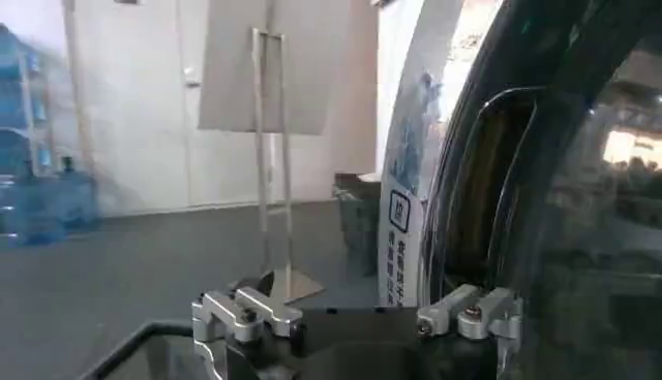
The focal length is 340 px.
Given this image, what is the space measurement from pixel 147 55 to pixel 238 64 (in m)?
2.93

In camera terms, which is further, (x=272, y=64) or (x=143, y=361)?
(x=272, y=64)

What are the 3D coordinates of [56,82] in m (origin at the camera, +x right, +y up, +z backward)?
(-2.593, 1.065, -3.151)

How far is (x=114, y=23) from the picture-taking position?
10.981 ft

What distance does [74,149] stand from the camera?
127.65 inches

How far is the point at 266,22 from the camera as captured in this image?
4.050 ft

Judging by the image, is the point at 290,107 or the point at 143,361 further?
the point at 290,107

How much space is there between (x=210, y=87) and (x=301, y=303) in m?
0.89

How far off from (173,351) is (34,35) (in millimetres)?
3747

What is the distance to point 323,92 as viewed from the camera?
1.48 metres

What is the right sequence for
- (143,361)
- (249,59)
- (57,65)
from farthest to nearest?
(57,65) → (249,59) → (143,361)

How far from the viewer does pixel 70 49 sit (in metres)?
3.20

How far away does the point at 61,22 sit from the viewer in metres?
3.14

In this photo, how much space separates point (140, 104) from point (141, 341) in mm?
3406

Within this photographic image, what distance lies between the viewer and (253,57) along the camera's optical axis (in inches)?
48.87

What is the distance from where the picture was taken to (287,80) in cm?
136.0

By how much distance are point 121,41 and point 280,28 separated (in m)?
3.01

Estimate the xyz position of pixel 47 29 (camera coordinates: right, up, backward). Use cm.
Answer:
(-262.9, 152.5, -309.7)

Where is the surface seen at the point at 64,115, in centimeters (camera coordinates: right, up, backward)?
(-255.3, 76.9, -319.7)

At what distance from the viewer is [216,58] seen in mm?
1177

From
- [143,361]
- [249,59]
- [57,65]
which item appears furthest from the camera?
[57,65]

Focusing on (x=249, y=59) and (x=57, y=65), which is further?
(x=57, y=65)

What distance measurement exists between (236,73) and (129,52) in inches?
116.61
